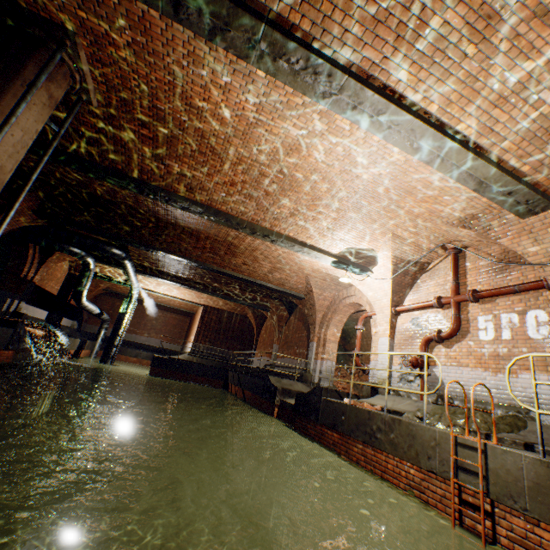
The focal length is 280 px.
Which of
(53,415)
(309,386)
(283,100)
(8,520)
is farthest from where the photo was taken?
(53,415)

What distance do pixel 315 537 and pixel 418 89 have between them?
9.55m

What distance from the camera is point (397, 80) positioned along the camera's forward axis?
3.89m

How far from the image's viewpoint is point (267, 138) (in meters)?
5.65

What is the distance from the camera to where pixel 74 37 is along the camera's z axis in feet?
14.5

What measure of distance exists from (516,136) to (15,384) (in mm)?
18031

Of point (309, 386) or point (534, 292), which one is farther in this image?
point (309, 386)

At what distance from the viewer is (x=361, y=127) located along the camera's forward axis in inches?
176

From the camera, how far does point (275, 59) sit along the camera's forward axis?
3781mm

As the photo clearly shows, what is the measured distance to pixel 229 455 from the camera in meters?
13.9

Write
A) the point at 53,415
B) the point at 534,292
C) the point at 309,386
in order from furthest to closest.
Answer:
1. the point at 53,415
2. the point at 309,386
3. the point at 534,292

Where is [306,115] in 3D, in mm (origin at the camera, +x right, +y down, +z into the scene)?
(543, -2760, 4762)

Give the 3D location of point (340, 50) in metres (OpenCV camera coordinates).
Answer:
(0.88, -3.00, 3.67)

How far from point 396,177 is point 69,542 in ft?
43.4

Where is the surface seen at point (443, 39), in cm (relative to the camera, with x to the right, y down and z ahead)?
(212, -297, 347)

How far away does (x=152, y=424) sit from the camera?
16734 mm

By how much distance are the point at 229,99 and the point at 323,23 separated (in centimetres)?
202

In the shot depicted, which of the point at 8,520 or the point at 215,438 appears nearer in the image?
the point at 8,520

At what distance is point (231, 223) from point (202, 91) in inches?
151

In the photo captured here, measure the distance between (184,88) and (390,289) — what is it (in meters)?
8.06

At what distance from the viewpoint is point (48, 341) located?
1291 centimetres

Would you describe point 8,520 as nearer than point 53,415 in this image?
Yes

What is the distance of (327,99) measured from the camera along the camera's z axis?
4.15m
